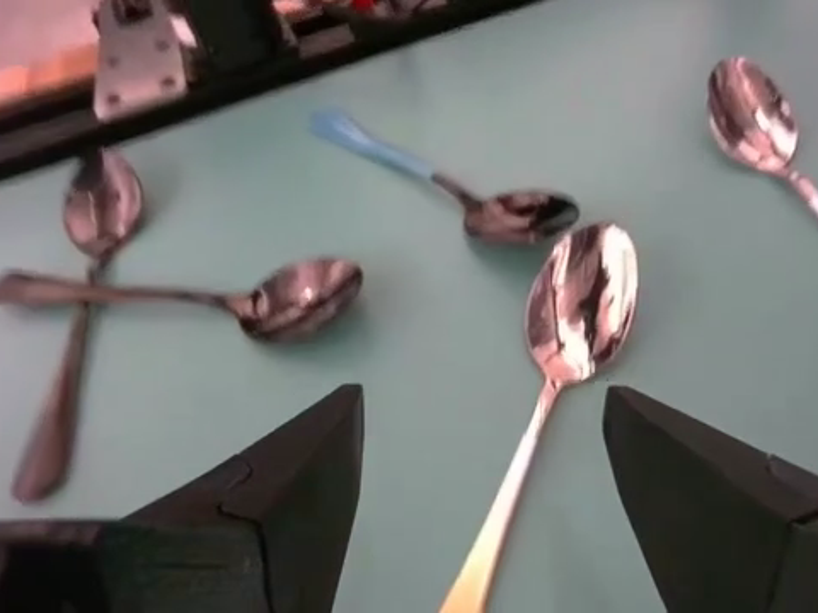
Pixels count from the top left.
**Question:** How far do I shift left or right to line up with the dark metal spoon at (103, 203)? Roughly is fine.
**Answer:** Close to 16 cm left.

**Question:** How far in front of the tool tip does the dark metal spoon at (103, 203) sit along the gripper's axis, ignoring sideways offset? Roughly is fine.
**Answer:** 15 cm or so.

